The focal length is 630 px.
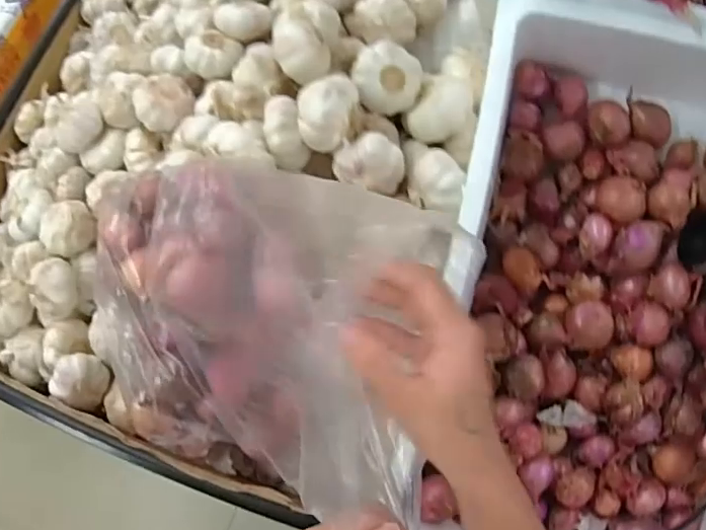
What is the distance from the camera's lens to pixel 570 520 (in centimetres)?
45.3

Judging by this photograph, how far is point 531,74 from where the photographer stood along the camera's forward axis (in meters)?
0.50

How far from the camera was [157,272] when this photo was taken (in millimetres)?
420

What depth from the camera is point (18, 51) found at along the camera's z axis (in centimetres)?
65.6

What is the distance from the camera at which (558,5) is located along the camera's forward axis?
0.40 metres

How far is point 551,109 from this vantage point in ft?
1.70

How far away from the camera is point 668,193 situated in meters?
0.46
